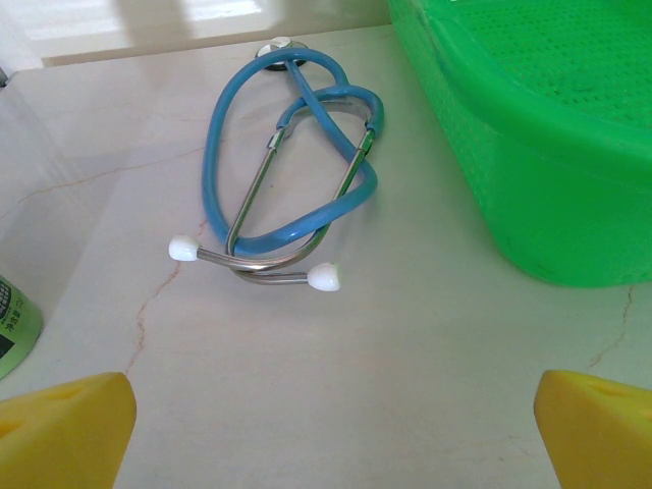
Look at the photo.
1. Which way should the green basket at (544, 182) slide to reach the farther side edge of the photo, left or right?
left
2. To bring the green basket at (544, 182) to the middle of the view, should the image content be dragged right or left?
left
